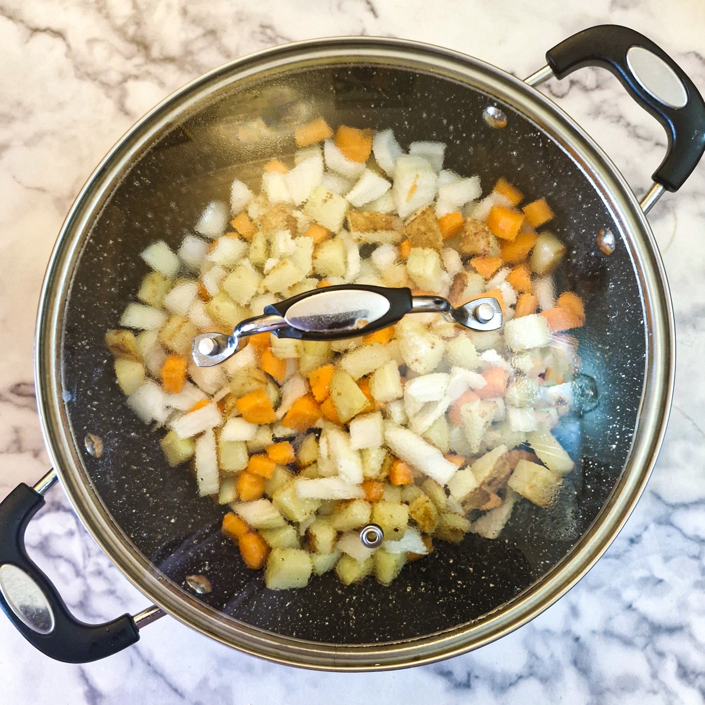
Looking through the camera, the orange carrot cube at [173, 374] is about 451 millimeters away.
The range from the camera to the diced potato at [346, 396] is 433 millimeters.
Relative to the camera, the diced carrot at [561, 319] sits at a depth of 458 millimeters.
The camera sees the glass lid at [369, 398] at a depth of 435 millimeters.
